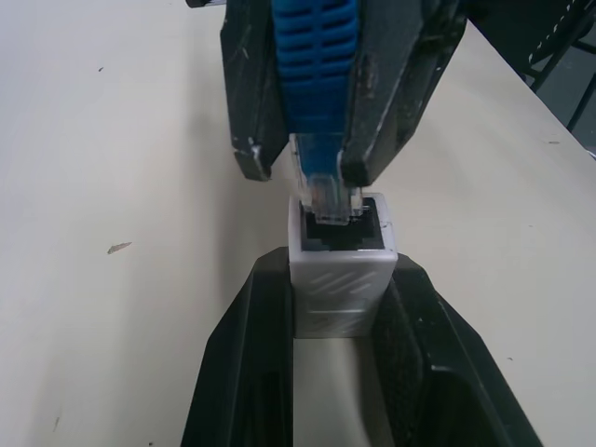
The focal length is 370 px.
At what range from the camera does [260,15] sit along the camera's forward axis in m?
0.059

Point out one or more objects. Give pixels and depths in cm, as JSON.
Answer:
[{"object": "white coupler", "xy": [342, 269], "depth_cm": 7.1}]

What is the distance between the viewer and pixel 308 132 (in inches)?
2.44

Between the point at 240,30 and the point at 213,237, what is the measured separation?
0.214ft

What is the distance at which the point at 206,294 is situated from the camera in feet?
0.327

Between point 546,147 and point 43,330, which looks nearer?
point 43,330

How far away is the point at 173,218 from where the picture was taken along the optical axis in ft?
0.385

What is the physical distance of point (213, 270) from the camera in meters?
0.105

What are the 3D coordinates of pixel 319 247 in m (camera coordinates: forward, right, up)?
(0.070, 0.004, -0.004)

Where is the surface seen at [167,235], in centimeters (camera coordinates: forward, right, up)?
(11.3, -4.0, -0.3)

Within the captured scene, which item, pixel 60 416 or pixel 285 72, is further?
pixel 60 416

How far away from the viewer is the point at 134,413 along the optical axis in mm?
83

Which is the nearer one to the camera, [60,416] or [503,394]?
[503,394]

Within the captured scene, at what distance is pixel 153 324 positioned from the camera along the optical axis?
95mm

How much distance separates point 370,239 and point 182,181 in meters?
0.081

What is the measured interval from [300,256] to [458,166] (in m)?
0.092

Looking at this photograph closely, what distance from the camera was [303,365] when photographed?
8.7 centimetres

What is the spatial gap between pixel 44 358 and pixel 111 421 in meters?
0.025
